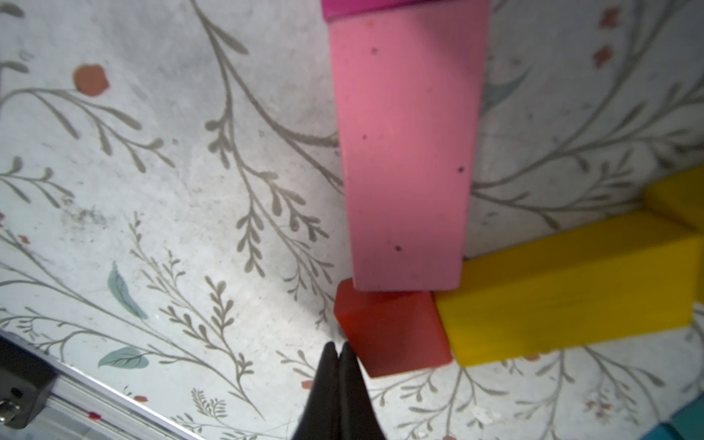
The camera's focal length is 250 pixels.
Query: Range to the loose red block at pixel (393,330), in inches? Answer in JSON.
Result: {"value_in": 3}
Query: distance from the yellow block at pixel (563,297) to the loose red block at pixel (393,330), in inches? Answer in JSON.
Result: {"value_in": 2}
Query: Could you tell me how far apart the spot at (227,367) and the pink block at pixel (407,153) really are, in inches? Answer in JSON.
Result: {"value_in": 5}
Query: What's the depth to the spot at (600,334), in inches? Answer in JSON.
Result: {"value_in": 3}
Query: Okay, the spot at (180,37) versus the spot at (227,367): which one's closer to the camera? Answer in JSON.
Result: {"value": "spot at (180,37)"}
